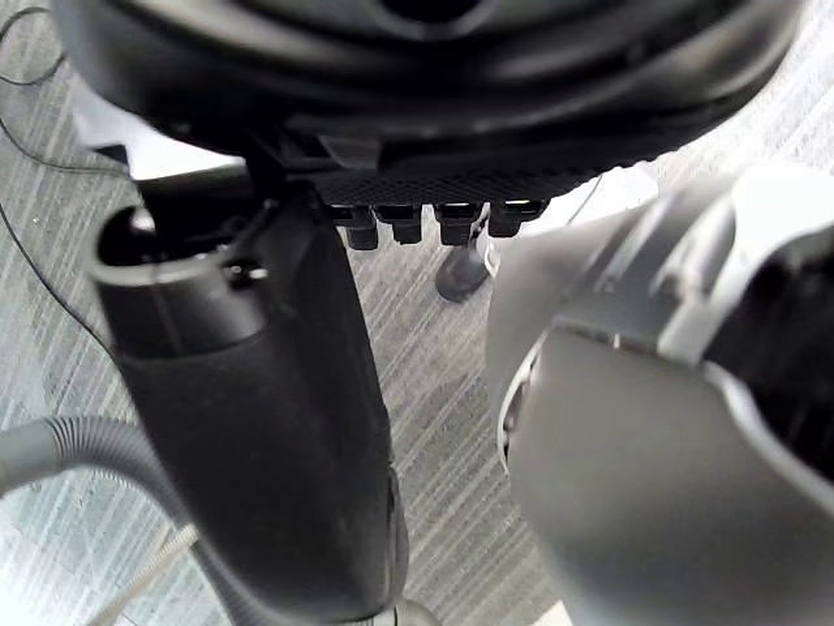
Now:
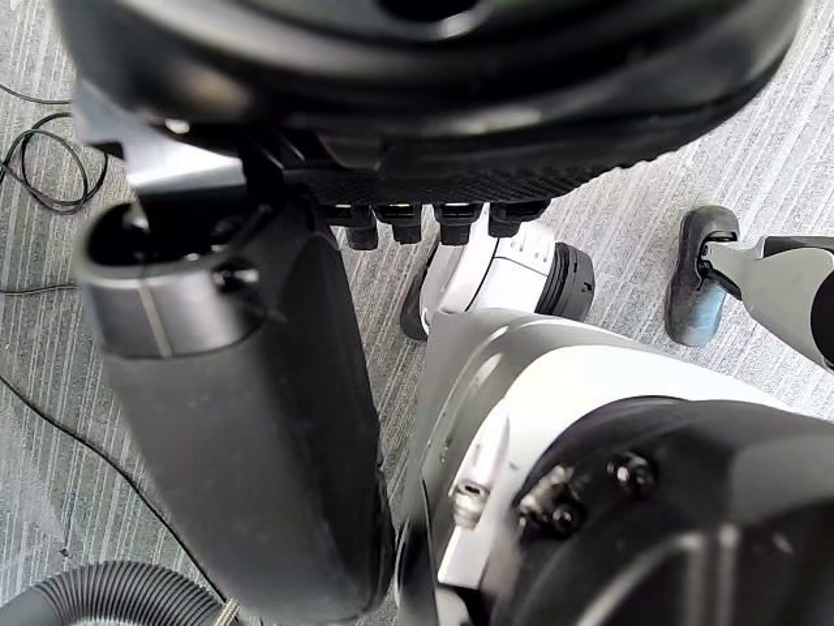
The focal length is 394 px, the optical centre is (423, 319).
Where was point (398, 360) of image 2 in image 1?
[423, 318]
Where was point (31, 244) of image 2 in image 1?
hidden
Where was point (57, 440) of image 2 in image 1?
[65, 324]
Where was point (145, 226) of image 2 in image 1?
on the gripper
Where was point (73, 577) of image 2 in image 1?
[82, 422]
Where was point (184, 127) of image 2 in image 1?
moved
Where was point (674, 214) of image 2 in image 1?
hidden
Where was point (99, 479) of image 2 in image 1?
[97, 372]
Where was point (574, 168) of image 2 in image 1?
on the gripper
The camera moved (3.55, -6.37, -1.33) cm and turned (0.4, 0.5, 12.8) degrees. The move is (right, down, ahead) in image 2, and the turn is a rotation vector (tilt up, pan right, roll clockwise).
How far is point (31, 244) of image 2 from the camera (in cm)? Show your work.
Same point in image 1: hidden, so can't triangulate
Depth by eye ~ 65.0 cm
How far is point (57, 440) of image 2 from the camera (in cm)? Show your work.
Same point in image 1: (65, 324)
Lens distortion: small
With the camera's turn undone = (65, 324) rotated by (-0.4, -0.5, -12.8) degrees = (69, 407)
Disparity in y = 407 - 440 = -33 px
Pixels from centre = 407 - 319 = 88 px
Depth = (focal length * move down - pixels from centre * move ahead) / disparity = (394 * (-6.37) - 88 * (-1.33)) / (-33) = (-2509.78 - (-117.04)) / (-33) = -2392.74 / (-33) = 72.5 cm
